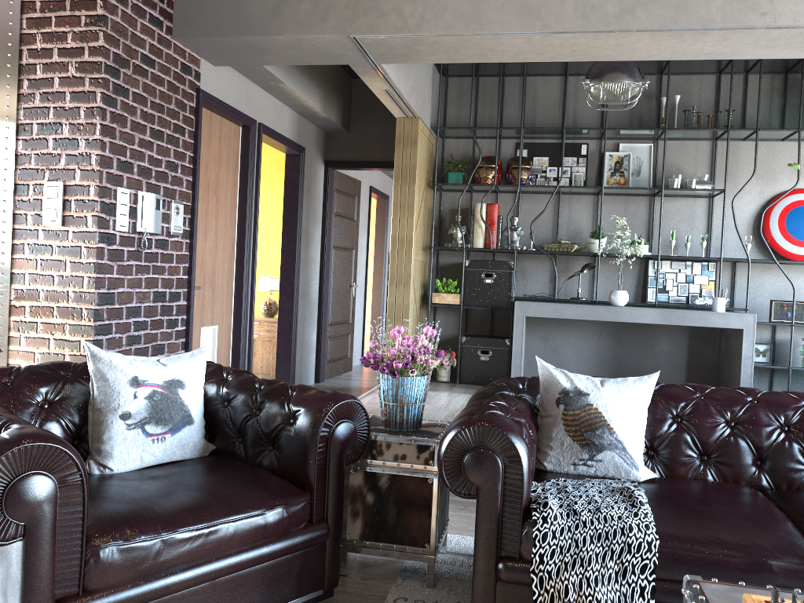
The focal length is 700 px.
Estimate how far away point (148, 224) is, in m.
4.446
